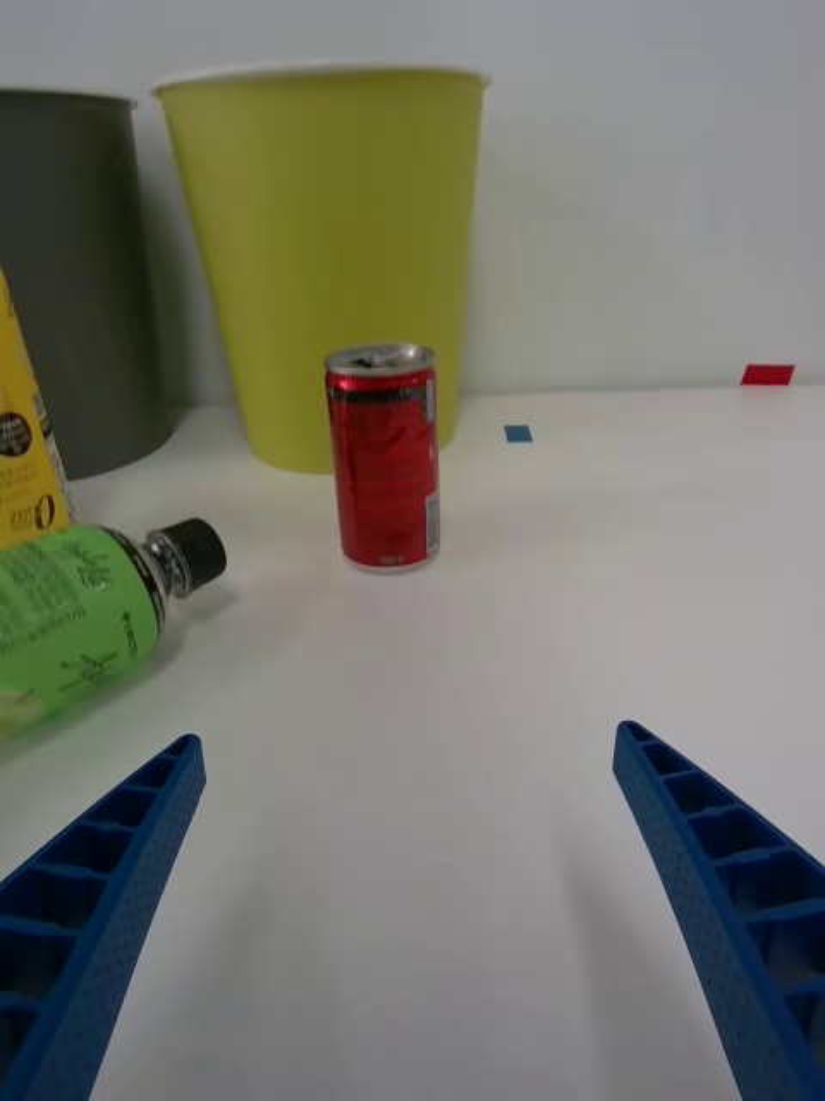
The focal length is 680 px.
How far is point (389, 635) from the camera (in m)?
0.30
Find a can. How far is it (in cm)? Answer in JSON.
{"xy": [387, 456], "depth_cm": 30.8}
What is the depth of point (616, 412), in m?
0.55
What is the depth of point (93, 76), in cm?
48.2
